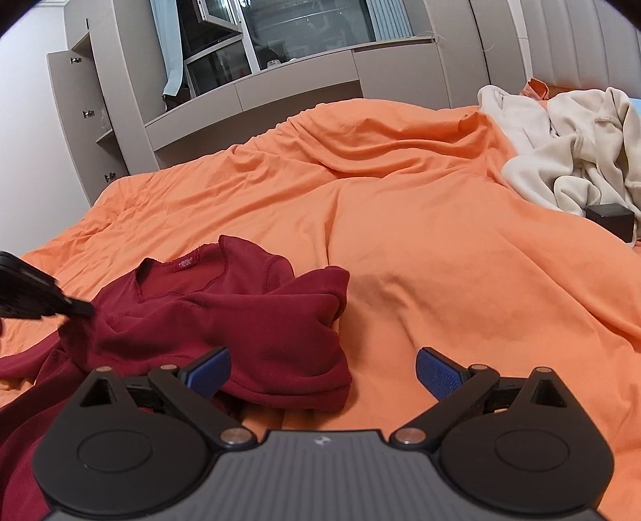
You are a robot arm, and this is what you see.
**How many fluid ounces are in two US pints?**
32 fluid ounces

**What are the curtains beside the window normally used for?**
Blocking light and giving privacy

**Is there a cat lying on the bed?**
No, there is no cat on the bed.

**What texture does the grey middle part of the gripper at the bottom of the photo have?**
Fine parallel ridges

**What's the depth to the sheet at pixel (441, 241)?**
It's roughly 229 millimetres from the lens.

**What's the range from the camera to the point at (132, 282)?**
Roughly 391 millimetres.

